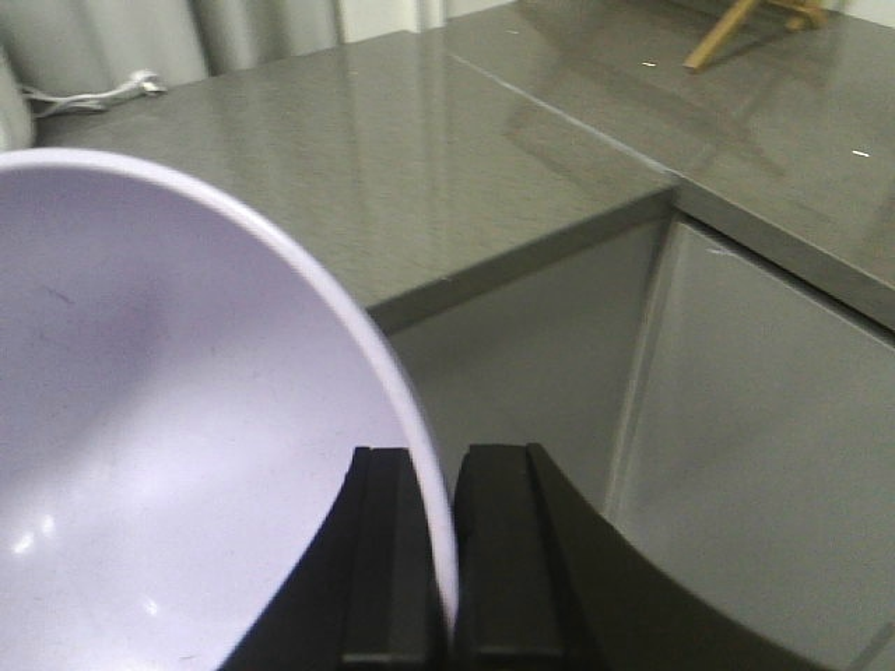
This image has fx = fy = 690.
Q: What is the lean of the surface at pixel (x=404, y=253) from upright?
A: ~90°
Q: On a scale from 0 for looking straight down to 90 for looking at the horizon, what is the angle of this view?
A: ~47°
